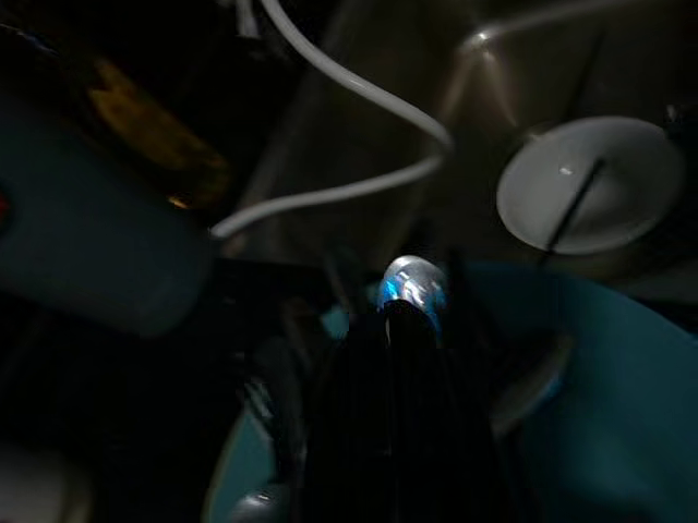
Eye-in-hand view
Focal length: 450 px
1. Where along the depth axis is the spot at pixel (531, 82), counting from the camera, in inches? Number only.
22.1
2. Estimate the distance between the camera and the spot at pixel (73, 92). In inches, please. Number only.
12.5
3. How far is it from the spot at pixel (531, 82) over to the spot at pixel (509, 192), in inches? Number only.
7.8
